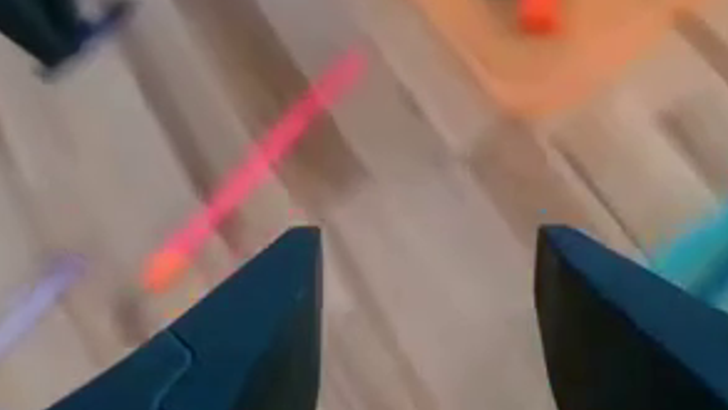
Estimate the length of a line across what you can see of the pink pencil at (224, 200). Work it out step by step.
Real span: about 17.7 cm
Edges: (147, 286), (359, 53)
Apparent span = sqrt((359 - 147)^2 + (286 - 53)^2) = 315 px
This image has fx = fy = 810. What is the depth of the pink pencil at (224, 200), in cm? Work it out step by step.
Distance from the camera = focal length * real span / apparent span = 810 * 17.7 / 315 = 45.5 cm
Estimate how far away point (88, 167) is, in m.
0.48
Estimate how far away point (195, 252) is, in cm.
44.4
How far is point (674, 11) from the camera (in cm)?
41.1
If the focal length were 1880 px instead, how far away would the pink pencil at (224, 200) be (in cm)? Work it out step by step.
Distance from the camera = focal length * real span / apparent span = 1880 * 17.7 / 315 = 105.6 cm
